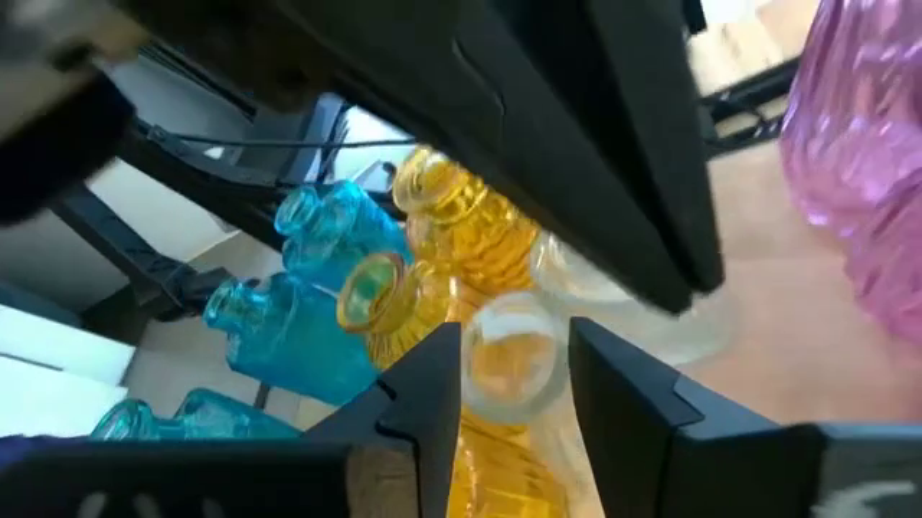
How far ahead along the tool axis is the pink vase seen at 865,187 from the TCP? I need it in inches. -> 2.9 in
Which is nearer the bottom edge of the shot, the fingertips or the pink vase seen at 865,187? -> the fingertips
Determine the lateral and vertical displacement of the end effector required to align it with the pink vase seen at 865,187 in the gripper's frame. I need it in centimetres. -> 13.5 cm to the right, 2.1 cm up
